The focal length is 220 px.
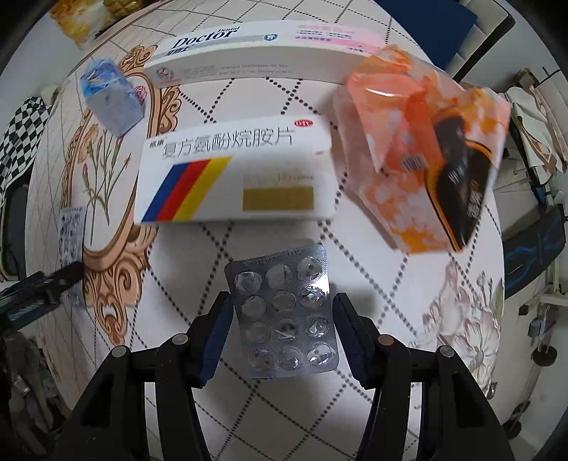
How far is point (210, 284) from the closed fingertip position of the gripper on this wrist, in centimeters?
4.7

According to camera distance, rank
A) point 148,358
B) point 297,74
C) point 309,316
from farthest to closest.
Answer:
point 297,74
point 309,316
point 148,358

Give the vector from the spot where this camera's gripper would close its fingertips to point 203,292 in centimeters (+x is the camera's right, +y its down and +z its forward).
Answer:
(-5.1, -0.3, 0.4)

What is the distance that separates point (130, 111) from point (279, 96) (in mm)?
138

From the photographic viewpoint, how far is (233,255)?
131 millimetres

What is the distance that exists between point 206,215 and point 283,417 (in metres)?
0.15

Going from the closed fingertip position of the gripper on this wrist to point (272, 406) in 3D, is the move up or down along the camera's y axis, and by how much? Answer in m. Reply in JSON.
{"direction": "down", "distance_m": 0.082}

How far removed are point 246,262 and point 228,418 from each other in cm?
13.2

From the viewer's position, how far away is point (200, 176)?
135mm

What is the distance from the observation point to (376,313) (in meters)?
0.12

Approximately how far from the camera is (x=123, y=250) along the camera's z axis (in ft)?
0.47

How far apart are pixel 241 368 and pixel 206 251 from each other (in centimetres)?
8.2

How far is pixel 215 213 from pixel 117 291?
11.4 centimetres

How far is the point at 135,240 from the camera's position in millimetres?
142

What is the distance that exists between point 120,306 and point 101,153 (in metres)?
0.15

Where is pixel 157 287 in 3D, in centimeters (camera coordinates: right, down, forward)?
(-8.8, 3.4, 13.7)

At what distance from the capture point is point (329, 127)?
0.414 ft

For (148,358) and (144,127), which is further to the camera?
(144,127)

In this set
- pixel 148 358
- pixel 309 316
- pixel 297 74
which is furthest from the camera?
pixel 297 74

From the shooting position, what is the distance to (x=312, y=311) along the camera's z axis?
11.1cm

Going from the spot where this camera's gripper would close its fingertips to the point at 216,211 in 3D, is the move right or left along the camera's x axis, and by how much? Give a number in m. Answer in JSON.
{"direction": "left", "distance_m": 0.041}

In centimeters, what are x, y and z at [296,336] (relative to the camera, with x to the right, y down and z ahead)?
(0.8, 5.1, 11.0)

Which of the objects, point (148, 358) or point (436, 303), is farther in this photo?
point (436, 303)

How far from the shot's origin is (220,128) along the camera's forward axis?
135 mm

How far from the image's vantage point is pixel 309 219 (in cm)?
12.6

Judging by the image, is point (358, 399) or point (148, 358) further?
point (358, 399)

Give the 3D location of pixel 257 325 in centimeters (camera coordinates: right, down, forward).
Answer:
(-1.3, 4.5, 11.2)
